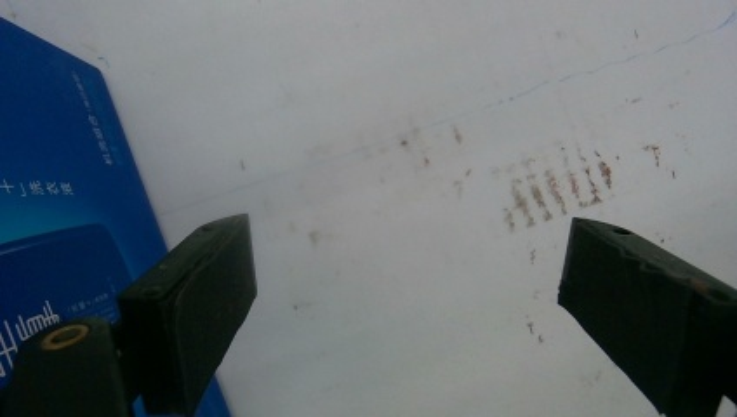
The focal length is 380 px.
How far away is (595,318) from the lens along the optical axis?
0.084 m

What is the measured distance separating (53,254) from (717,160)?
13.67 inches

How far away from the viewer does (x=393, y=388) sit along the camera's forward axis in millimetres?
228

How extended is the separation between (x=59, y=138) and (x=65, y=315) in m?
0.076

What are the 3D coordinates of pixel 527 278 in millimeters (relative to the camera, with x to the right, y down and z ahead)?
(97, 42, 229)

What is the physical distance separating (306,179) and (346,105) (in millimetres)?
49

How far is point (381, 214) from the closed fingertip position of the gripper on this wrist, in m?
0.109

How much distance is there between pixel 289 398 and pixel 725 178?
0.989 ft

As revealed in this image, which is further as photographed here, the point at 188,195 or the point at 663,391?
the point at 188,195

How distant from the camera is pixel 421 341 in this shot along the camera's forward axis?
22.8 centimetres

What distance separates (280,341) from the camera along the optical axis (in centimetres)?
22.3

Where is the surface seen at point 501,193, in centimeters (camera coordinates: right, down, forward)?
(7.9, -0.9, 22.6)

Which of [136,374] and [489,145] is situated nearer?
[136,374]

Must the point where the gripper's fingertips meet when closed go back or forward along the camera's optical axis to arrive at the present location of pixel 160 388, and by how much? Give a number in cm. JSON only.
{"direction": "back", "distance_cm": 5.0}

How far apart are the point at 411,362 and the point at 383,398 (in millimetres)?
28

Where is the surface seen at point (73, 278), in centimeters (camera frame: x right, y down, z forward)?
(-11.0, 2.6, 13.9)

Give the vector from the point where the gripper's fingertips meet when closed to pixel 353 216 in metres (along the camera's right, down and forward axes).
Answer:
(-0.018, -0.003, 0.108)

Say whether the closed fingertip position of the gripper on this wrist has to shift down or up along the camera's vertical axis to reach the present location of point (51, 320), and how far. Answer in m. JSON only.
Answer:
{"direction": "down", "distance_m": 0.030}

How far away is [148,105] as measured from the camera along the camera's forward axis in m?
0.213

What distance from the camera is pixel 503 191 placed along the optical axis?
22.6 centimetres

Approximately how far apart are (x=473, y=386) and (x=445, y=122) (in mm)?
162

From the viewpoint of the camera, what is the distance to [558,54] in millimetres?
224

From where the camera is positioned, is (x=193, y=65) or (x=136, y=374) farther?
(x=193, y=65)

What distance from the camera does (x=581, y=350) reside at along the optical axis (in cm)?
23.4

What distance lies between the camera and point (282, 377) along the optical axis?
0.736 feet
